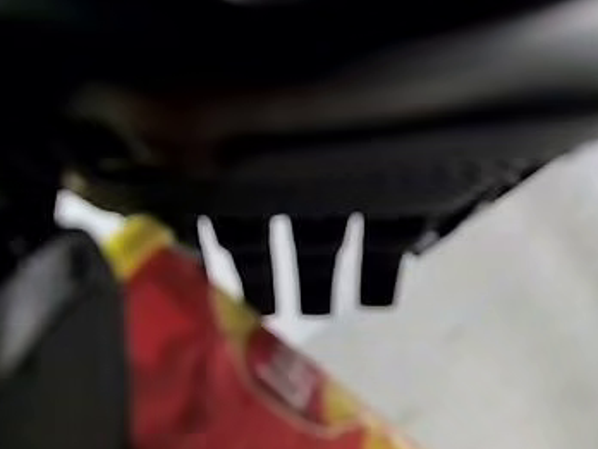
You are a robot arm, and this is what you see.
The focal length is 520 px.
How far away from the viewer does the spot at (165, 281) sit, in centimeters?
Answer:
About 9.6 centimeters.
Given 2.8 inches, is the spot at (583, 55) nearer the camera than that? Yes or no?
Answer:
Yes.
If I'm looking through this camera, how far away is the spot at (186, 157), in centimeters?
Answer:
About 6.2 centimeters.
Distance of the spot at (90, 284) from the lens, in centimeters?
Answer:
It's roughly 6.6 centimeters from the lens.
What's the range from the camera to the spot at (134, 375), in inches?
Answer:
It's roughly 3.3 inches from the lens.
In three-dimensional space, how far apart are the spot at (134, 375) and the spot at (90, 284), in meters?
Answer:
Just about 0.024 meters.
